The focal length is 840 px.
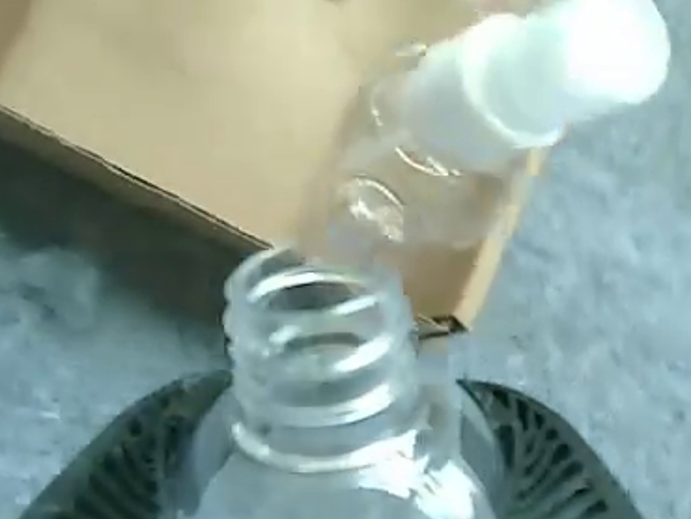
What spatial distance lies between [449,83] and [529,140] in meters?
0.016

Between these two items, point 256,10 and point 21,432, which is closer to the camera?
point 21,432

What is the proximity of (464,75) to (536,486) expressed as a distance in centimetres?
6.7

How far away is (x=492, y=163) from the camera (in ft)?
0.478

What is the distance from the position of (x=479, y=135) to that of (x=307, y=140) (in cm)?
12.6

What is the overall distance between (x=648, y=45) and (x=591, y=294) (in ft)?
0.524

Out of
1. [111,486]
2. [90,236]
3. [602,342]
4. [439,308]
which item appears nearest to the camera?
[111,486]

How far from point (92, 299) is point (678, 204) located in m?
0.189

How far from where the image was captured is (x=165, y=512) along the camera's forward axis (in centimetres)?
9.9

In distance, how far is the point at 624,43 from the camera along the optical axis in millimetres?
116

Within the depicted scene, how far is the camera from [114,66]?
0.826 ft

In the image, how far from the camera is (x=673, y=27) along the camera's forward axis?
292mm

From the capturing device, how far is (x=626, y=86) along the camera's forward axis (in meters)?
0.117

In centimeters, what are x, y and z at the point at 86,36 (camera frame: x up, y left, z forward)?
(6.6, 7.6, 25.2)

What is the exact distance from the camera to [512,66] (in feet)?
0.412

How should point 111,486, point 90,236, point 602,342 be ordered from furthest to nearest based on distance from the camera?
point 602,342, point 90,236, point 111,486

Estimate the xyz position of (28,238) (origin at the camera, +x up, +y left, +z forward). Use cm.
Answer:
(0.6, 8.9, 24.1)

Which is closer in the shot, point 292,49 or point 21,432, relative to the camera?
point 21,432

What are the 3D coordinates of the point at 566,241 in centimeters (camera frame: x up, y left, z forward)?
(0.6, -7.1, 26.9)

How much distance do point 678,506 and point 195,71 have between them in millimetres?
199

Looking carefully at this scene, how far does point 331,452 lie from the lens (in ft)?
0.341

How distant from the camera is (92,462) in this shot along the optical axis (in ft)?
0.332
